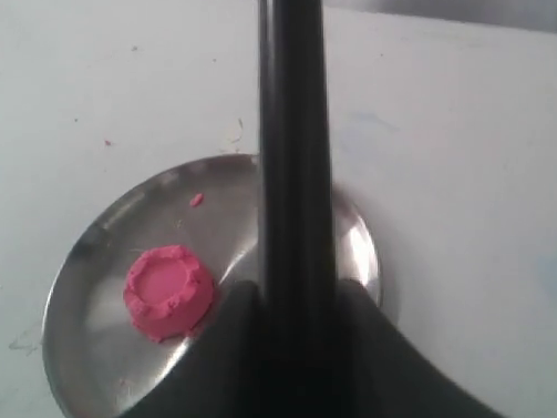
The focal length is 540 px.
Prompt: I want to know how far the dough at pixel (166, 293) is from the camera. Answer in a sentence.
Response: Along the camera's viewing axis, the dough at pixel (166, 293) is 413 millimeters out.

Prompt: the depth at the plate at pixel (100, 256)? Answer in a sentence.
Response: The plate at pixel (100, 256) lies at roughly 460 millimeters from the camera.

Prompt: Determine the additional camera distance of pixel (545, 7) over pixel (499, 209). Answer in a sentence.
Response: The additional distance from the camera to pixel (545, 7), beyond pixel (499, 209), is 139 millimeters.

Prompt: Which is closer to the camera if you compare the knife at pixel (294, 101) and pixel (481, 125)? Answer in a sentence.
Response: Depth-wise, of the knife at pixel (294, 101) and pixel (481, 125), the nearer is the knife at pixel (294, 101).

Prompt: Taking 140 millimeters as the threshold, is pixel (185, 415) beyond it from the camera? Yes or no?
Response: No

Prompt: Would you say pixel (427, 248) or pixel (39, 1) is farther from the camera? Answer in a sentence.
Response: As for pixel (427, 248) and pixel (39, 1), the farther away is pixel (39, 1).

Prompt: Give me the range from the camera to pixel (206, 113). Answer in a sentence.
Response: By my estimate, pixel (206, 113) is 564 millimeters from the camera.

